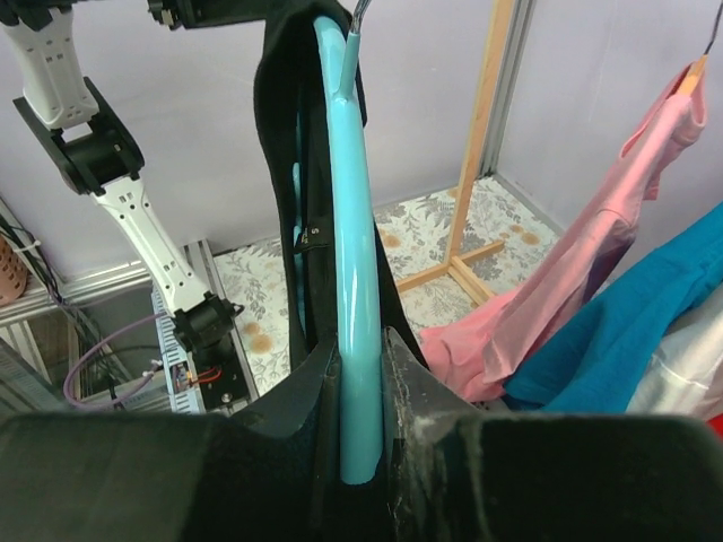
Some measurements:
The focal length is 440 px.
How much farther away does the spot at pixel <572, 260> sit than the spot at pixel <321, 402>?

10.2 inches

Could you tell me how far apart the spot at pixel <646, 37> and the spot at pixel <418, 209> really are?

20.4 inches

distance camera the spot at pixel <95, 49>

25.5 inches

